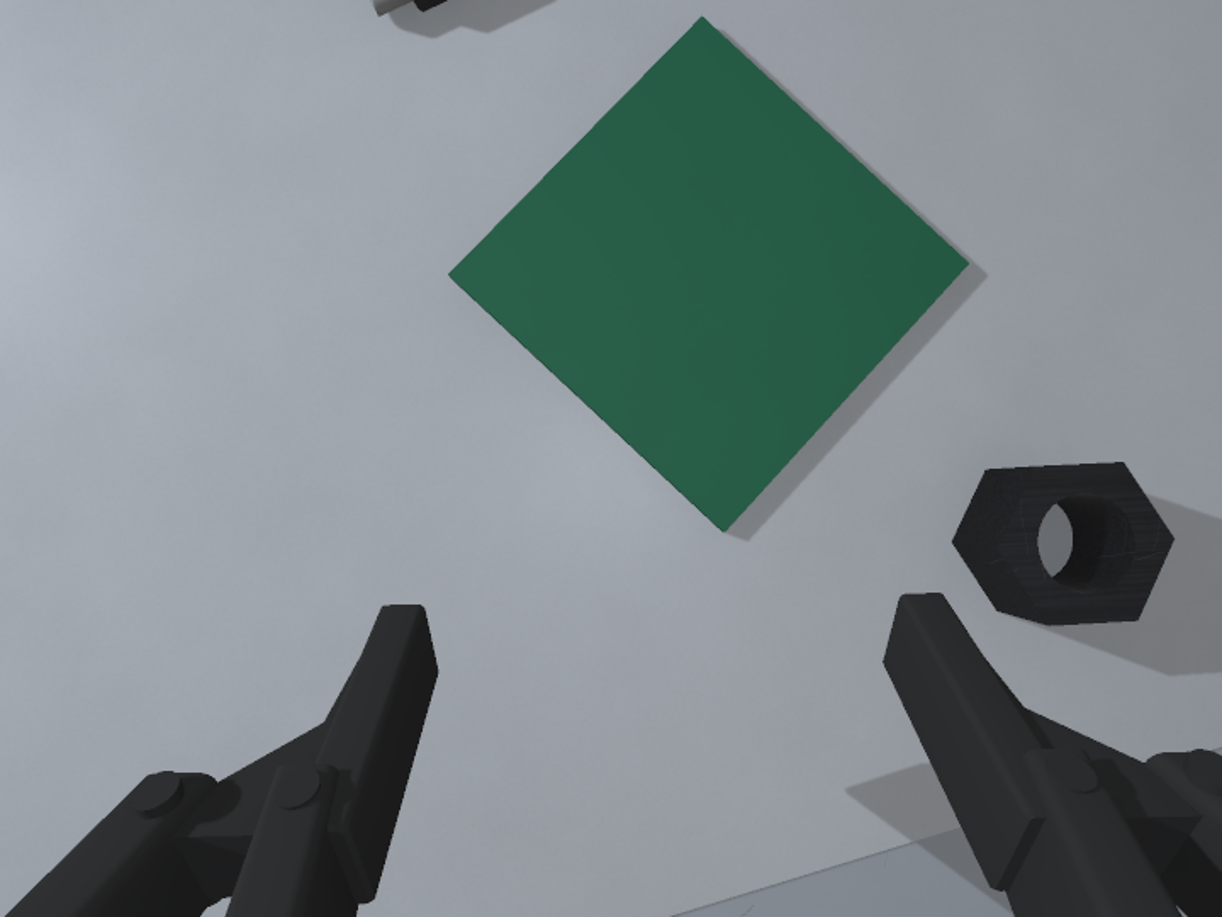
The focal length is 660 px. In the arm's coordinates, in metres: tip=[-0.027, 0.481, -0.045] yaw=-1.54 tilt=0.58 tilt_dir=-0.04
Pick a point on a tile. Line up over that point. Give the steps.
Tile: pixel (710, 272)
Going straight down, the gripper lands at: (637, 590)
Gap right in the picture ≈ 0.018 m
Gap up in the picture ≈ 0.070 m
Picture right, in the arm's axes = (cos(yaw), sin(yaw)) = (cos(-1.54), sin(-1.54)) = (0.031, -1.000)
Picture up, in the arm's axes = (-sin(yaw), cos(yaw)) = (1.000, 0.031)
Move = gap right · picture right + gap up · picture up = 0.018 · (0.031, -1.000) + 0.070 · (1.000, 0.031) = (0.071, -0.016) m
Target = tip + move = (-0.027, 0.481) + (0.071, -0.016) = (0.044, 0.465) m
Distance to move = √(0.071² + (-0.016)²) = 0.073 m
Already lined up (within 0.02 m)? 0.073 ≥ 0.02, so no
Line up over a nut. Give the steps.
Nut: pixel (1100, 542)
Going straight down, the gripper lands at: (637, 590)
Gap right in the picture ≈ 0.100 m
Gap up in the picture ≈ 0.009 m
Picture right, in the arm's axes = (cos(yaw), sin(yaw)) = (cos(-1.54), sin(-1.54)) = (0.031, -1.000)
Picture up, in the arm's axes = (-sin(yaw), cos(yaw)) = (1.000, 0.031)
Move = gap right · picture right + gap up · picture up = 0.100 · (0.031, -1.000) + 0.009 · (1.000, 0.031) = (0.012, -0.100) m
Target = tip + move = (-0.027, 0.481) + (0.012, -0.100) = (-0.015, 0.381) m
Distance to move = √(0.012² + (-0.100)²) = 0.101 m
Already lined up (within 0.02 m)? 0.101 ≥ 0.02, so no
